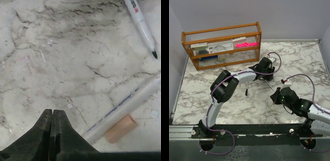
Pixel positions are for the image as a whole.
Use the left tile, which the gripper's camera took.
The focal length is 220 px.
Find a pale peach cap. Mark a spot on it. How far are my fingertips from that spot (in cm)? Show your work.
Where the fingertips would meet: pixel (54, 114), depth ≈ 14.9 cm
Pale peach cap: pixel (120, 129), depth ≈ 20.6 cm
Ahead = object depth - fingertip depth = 20.6 - 14.9 = 5.7 cm
Right of the fingertips ≈ 6.0 cm
Down from the fingertips ≈ 2.1 cm
Total distance = sqrt(ahead^2 + right^2 + down^2) = sqrt(5.7^2 + 6.0^2 + 2.1^2) = 8.5 cm
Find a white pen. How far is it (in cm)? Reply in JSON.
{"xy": [131, 101], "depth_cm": 20.5}
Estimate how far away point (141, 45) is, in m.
0.204
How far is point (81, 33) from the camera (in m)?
0.228
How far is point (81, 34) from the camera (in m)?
0.228
